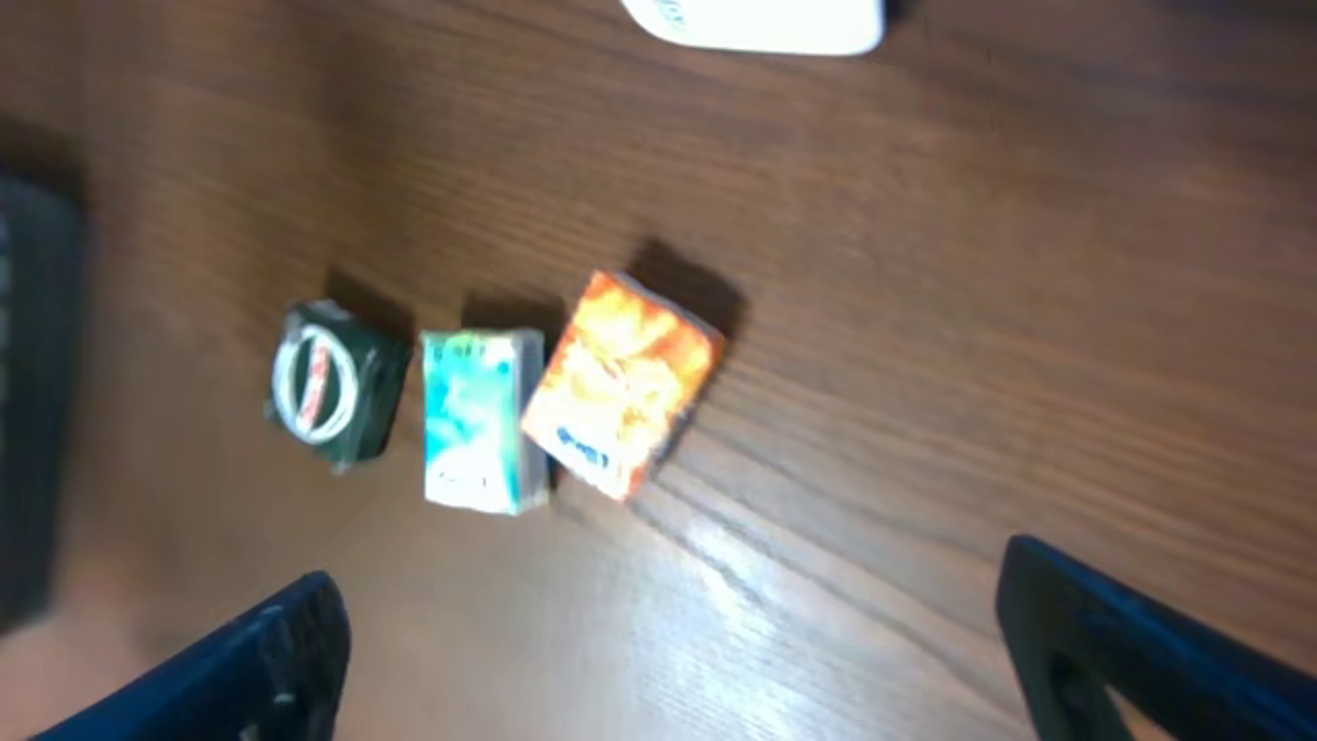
the yellow snack packet seen at <638, 350> - width: 0.054 metres
length of the yellow snack packet seen at <638, 350>: 0.076 metres
